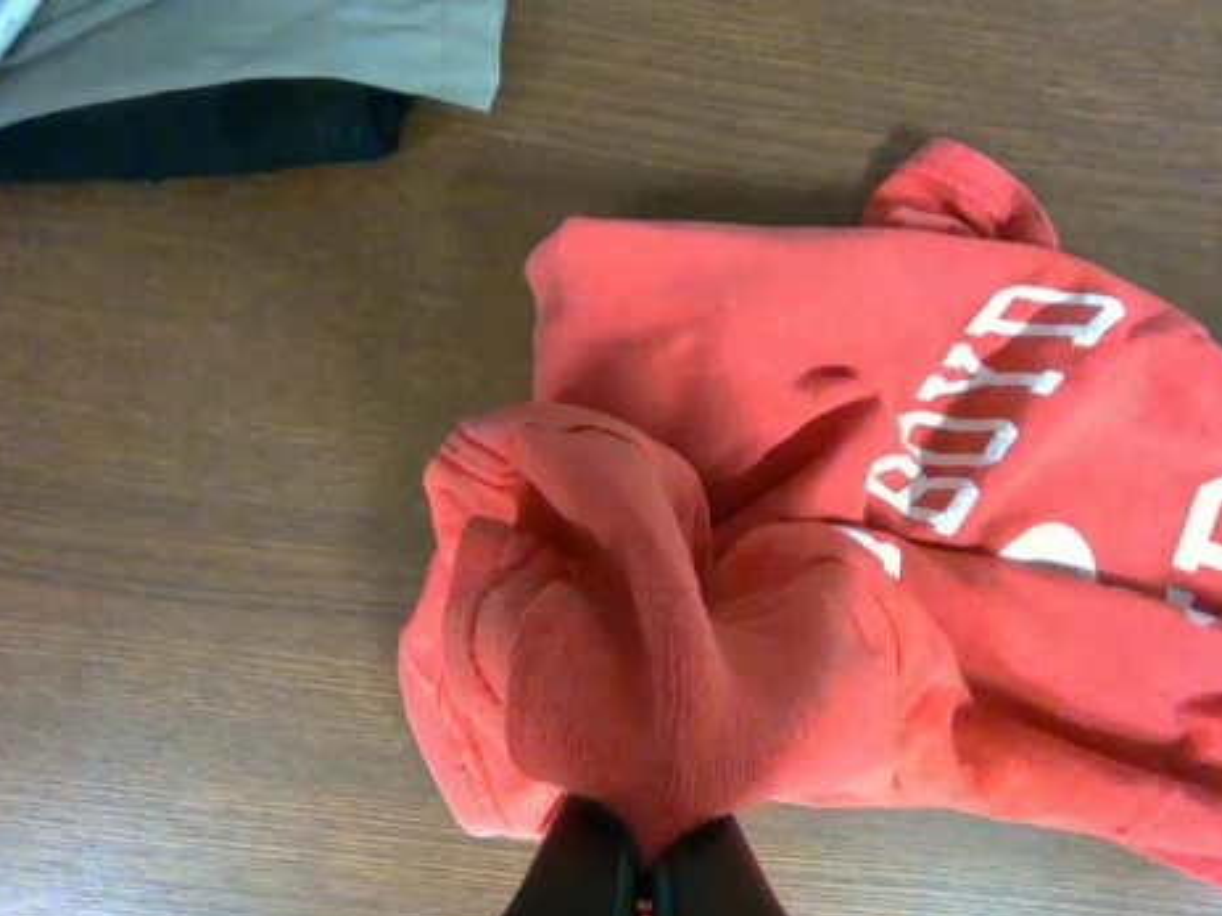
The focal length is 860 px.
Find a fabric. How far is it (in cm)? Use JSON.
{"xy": [901, 539], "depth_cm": 27.9}
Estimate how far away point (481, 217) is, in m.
0.293
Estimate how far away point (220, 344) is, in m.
0.284
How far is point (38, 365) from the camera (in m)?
0.281
